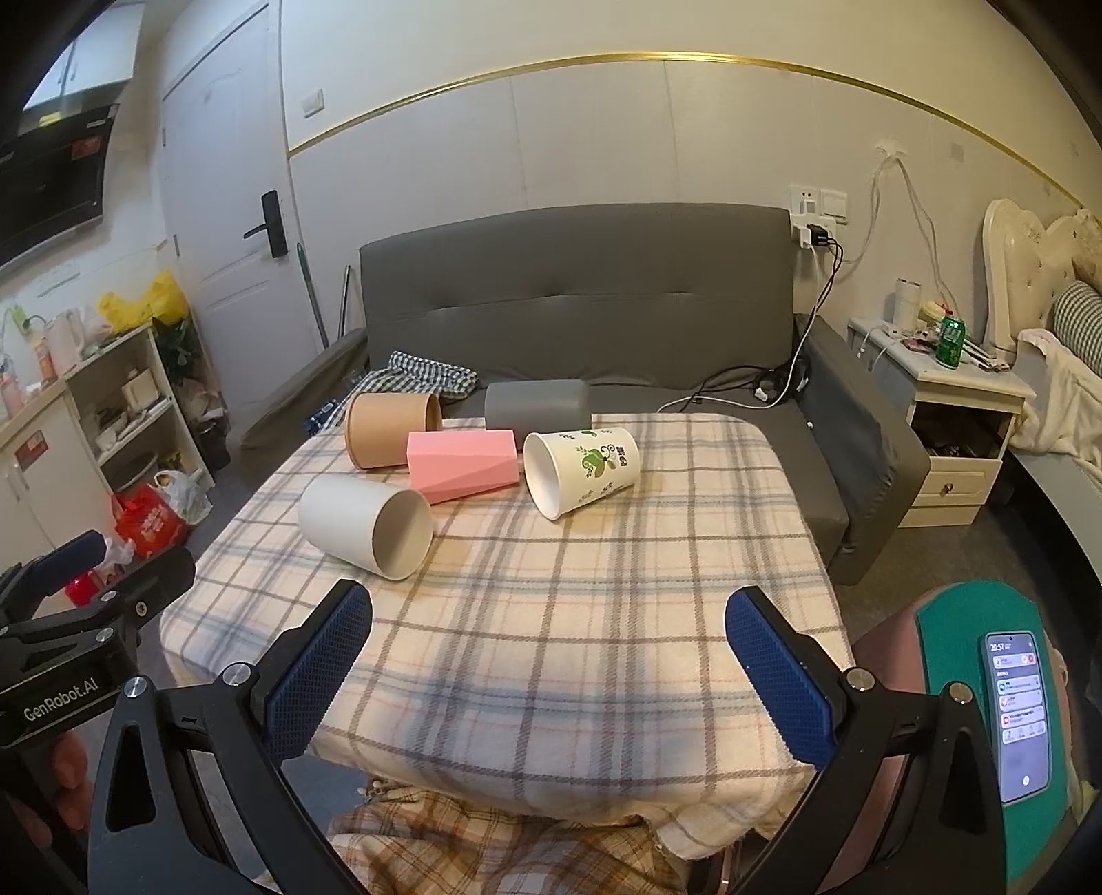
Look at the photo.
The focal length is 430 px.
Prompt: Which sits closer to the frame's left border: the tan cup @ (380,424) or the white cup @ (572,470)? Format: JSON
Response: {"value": "the tan cup"}

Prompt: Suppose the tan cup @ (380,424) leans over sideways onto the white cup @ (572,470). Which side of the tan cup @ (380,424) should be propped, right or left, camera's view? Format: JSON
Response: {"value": "right"}

